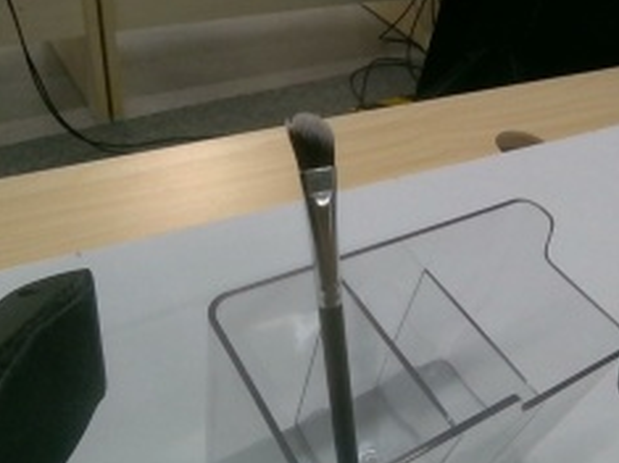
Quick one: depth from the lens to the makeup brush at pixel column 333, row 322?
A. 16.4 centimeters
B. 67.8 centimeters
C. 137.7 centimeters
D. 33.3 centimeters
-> A. 16.4 centimeters
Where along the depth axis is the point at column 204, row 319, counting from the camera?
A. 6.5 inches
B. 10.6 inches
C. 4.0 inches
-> B. 10.6 inches
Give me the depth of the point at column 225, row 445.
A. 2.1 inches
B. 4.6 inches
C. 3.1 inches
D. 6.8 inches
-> D. 6.8 inches
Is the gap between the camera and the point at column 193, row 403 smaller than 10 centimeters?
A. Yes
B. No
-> B. No
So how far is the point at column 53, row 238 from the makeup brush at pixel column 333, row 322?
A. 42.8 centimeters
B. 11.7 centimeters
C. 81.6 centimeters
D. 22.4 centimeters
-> D. 22.4 centimeters
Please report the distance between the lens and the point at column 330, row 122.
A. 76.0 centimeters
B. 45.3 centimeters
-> B. 45.3 centimeters
